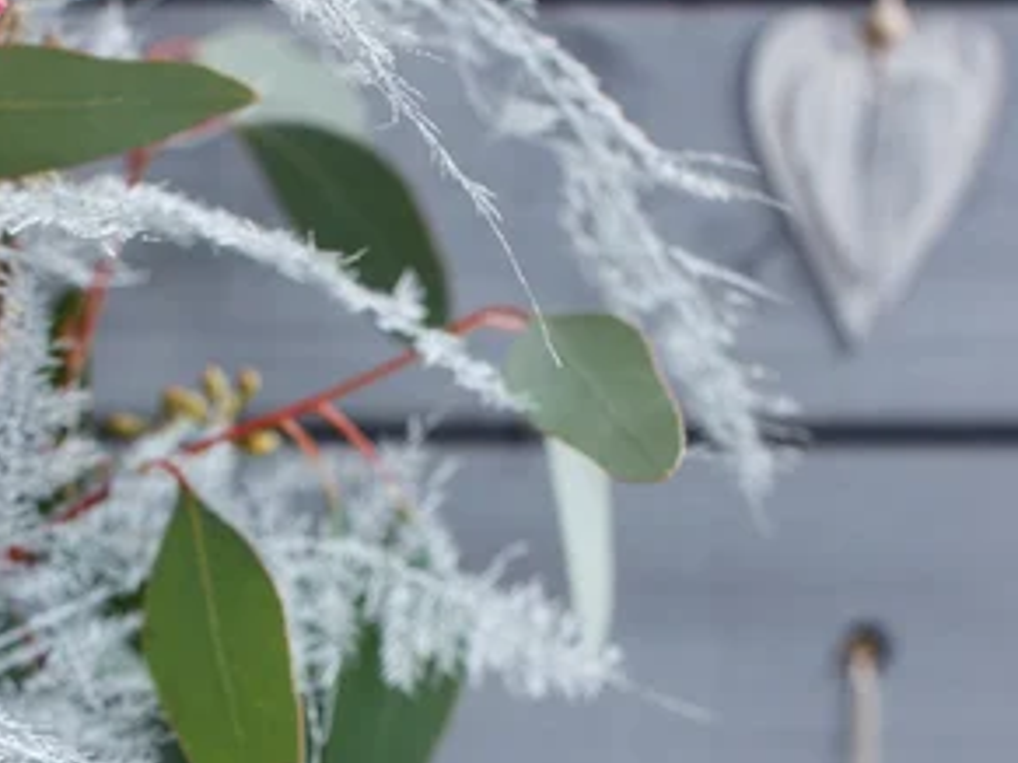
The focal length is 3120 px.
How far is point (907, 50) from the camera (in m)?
0.71
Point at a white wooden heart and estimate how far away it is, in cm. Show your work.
Position in the image: (872, 145)
Endpoints: (848, 337), (914, 19)
Size in pixels = sqrt((914 - 848)^2 + (337 - 19)^2) = 325 px
Real size: about 7.4 cm
Depth = focal length * real size / size in pixels = 3120 * 7.4 / 325 = 71.0 cm
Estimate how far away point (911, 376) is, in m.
0.73
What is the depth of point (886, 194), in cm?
70.9
